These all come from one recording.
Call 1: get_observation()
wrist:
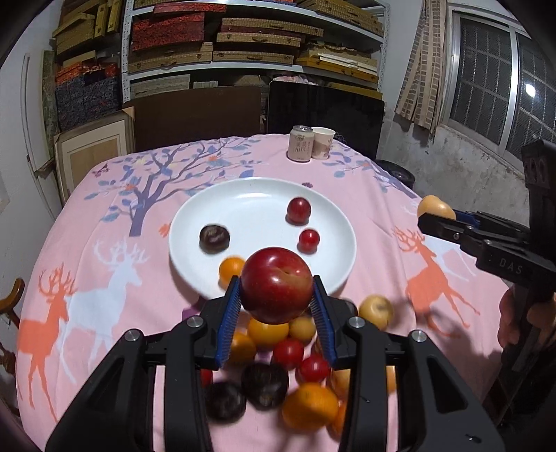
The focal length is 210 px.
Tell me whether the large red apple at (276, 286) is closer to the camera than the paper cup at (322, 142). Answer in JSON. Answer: {"result": true}
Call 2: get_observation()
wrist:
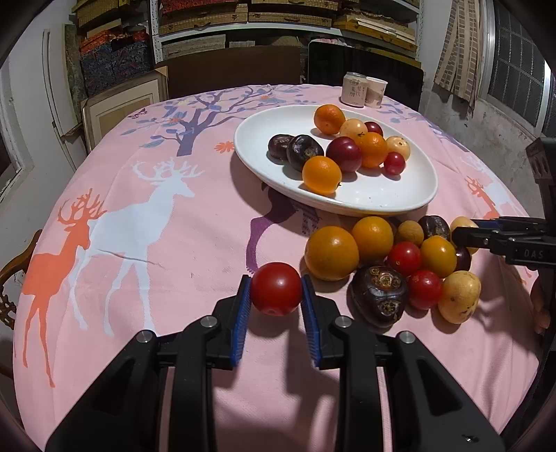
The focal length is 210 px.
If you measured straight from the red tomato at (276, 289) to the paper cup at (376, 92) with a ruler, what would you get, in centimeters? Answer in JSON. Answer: {"result_cm": 59}
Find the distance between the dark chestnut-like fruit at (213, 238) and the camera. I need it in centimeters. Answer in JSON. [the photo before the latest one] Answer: {"result_cm": 27}
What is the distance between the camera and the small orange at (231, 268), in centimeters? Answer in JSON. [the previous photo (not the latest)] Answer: {"result_cm": 22}
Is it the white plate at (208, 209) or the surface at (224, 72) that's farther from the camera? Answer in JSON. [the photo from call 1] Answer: {"result": "surface at (224, 72)"}
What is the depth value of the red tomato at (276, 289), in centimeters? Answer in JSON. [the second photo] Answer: {"result_cm": 10}
